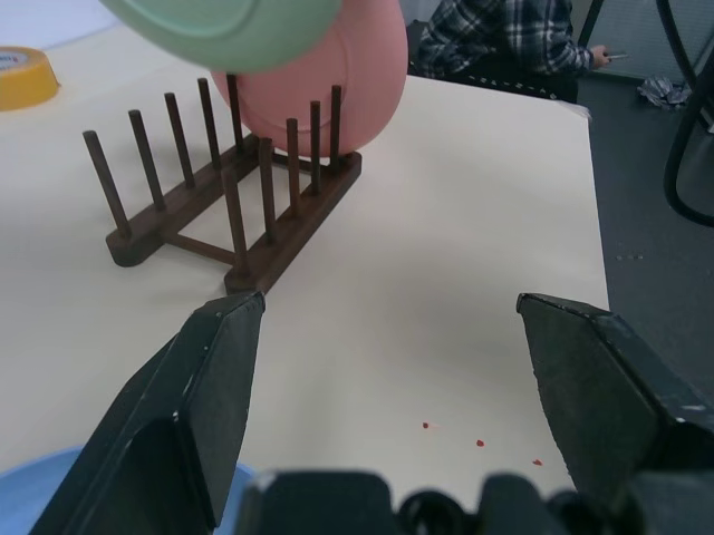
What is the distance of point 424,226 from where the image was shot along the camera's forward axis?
35.0 centimetres

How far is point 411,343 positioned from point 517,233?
0.494 feet

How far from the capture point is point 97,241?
1.025ft

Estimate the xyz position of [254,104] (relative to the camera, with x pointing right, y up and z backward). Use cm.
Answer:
(-8.4, 13.5, -35.6)

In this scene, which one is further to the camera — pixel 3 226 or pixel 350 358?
pixel 3 226

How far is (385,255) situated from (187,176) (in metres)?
0.161

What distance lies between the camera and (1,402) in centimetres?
21.7

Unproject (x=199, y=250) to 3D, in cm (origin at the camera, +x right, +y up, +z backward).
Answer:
(-10.8, 1.3, -29.9)

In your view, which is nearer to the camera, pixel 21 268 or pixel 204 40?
pixel 204 40

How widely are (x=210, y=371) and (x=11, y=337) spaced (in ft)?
0.830

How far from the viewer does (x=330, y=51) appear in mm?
313

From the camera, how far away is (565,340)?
8.4cm

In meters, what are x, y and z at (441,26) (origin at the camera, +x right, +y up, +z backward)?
(0.252, 0.737, -1.318)

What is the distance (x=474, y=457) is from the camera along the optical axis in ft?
0.696

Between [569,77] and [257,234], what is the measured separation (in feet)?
4.167

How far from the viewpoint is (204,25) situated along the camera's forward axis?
8.05 inches

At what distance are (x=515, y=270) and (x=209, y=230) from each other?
228 mm

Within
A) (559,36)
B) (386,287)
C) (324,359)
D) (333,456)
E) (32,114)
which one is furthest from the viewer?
(559,36)

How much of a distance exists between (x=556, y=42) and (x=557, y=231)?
107.6 cm

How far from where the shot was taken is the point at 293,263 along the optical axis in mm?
310

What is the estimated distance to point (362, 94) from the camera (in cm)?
32.8

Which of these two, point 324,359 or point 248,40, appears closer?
point 248,40

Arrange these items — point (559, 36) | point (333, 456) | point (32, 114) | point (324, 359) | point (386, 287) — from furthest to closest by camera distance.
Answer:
point (559, 36)
point (32, 114)
point (386, 287)
point (324, 359)
point (333, 456)
